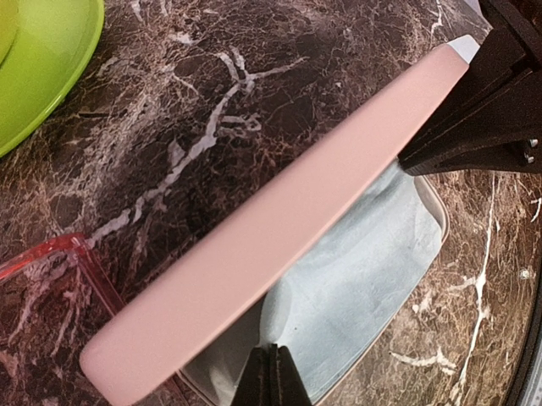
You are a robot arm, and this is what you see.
Of pixel x=80, y=284 and pixel x=415, y=182, is the latter farther from the camera? True or false? Answer: true
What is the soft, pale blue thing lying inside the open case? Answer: a cloth
Give me the depth of pixel x=227, y=388. Answer: around 114 mm
Does the camera see pixel x=138, y=103 from a shorter distance than the spot at x=51, y=254? True or false? Answer: false
What is the depth value of pixel x=339, y=142? Answer: around 67 mm
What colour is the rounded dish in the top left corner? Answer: The dish is bright green.
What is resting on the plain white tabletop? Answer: The tabletop isn't plain white; it's dark brown with pale veins.
